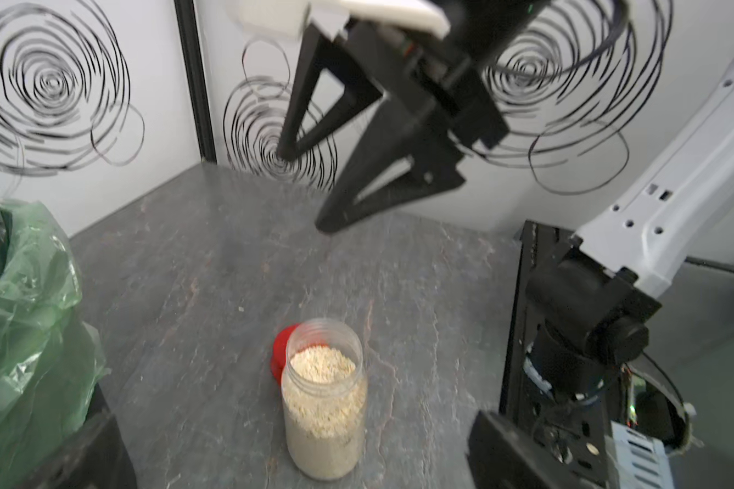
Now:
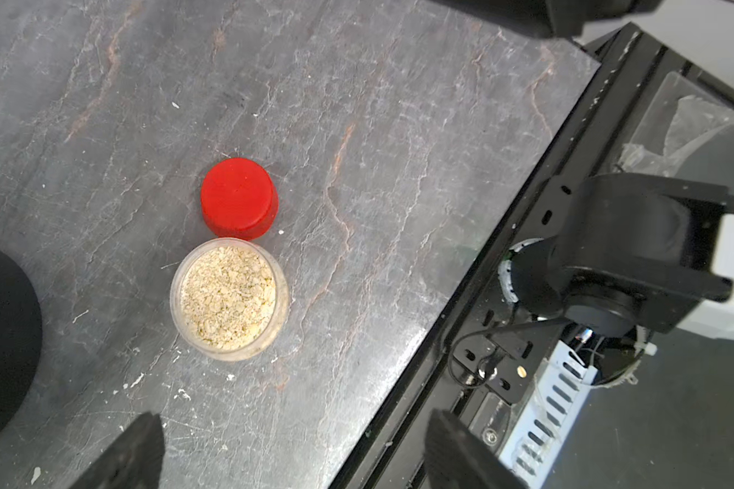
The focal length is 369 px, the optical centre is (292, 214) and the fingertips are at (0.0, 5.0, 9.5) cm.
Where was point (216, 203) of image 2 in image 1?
[286, 355]
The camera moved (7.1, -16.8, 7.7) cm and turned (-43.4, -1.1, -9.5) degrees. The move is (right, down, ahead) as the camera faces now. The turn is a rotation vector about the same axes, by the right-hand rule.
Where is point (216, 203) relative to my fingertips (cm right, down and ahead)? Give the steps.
In image 1: (286, 355)
Lens distortion: small, but non-square pixels can throw off triangulation
Depth by eye ≈ 32.4 cm
Right of the camera = (x − centre x) × depth / focal length = (216 − 292) × 32.4 / 369 = -6.7 cm
Down from the camera = (y − centre y) × depth / focal length = (203 − 214) × 32.4 / 369 = -1.0 cm
Offset = (right, down, depth) − fingertips = (-6.7, -1.0, 32.4) − (0.0, 5.0, 9.5) = (-6.7, -6.0, 22.9) cm
If I closed now, would that point be between the fingertips? no
